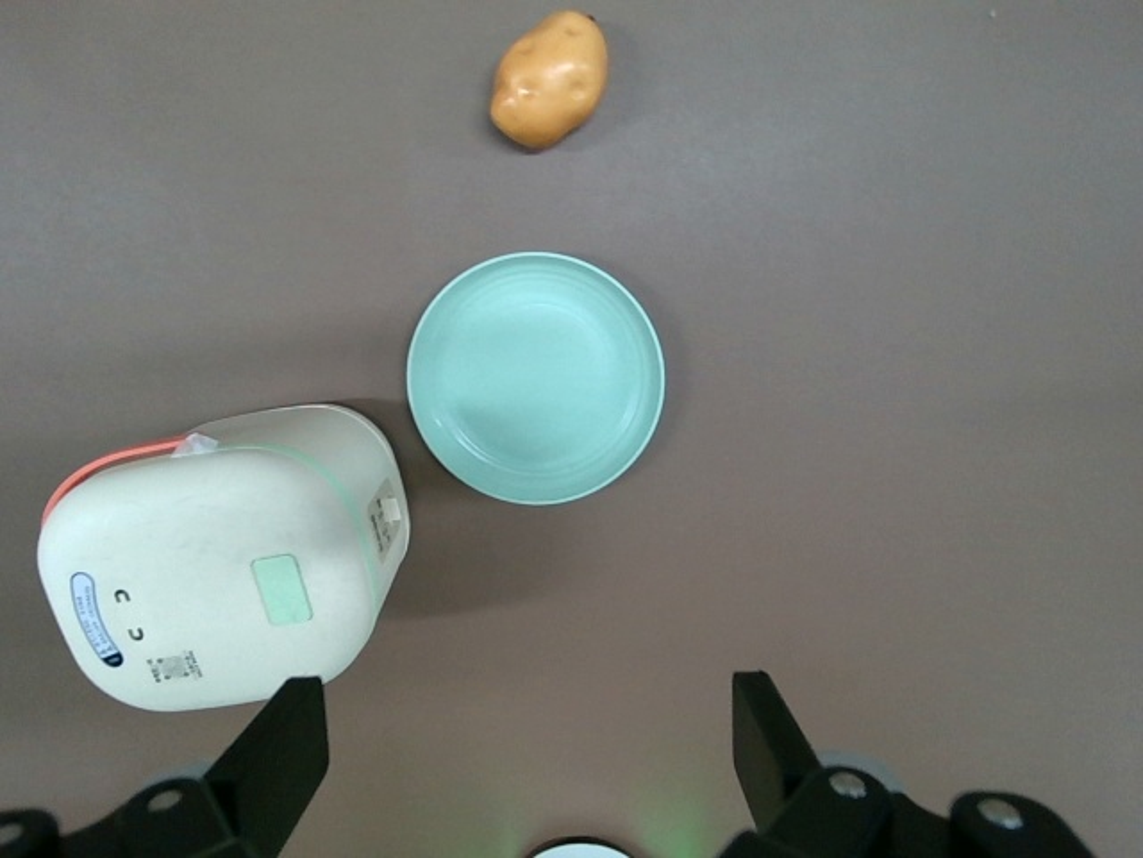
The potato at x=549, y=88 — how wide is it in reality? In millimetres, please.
I'd estimate 90 mm.
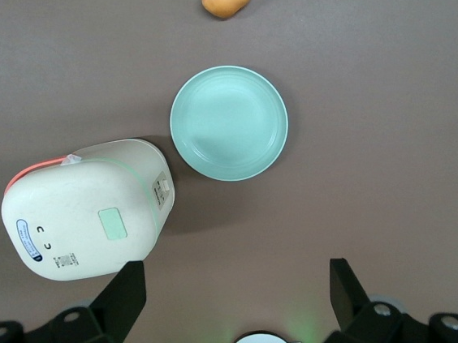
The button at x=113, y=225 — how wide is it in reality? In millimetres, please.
I'd estimate 27 mm.
